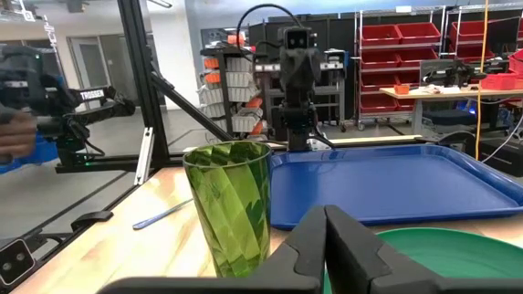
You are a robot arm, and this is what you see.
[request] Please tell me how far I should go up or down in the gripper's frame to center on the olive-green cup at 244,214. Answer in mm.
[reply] 72 mm down
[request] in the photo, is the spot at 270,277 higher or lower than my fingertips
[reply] Lower
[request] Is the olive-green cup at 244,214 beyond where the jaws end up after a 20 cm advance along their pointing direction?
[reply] No
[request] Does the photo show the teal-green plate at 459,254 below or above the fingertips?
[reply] Below
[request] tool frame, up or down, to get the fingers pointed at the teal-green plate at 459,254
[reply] Down
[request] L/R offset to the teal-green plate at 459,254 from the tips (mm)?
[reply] 177 mm right
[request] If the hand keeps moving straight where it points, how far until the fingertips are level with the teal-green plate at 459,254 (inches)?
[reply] Roughly 7.1 in
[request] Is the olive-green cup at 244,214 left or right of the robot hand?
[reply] Left
